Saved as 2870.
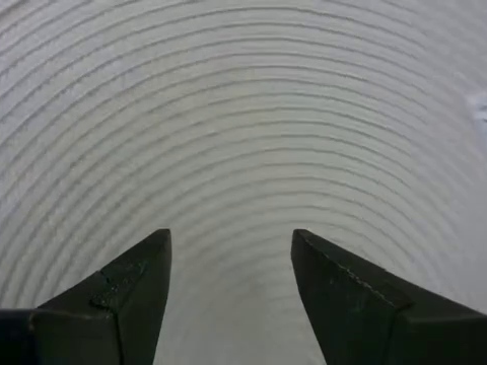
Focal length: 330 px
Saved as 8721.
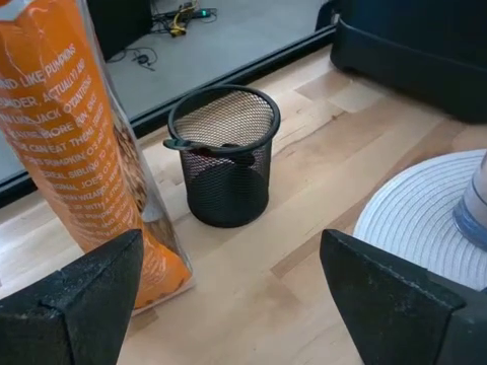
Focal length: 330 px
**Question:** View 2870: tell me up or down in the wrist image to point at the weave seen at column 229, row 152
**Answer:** Up

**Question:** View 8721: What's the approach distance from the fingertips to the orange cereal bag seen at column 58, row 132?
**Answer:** 0.006 m

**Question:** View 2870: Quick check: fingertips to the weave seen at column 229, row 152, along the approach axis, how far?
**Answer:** 0.028 m

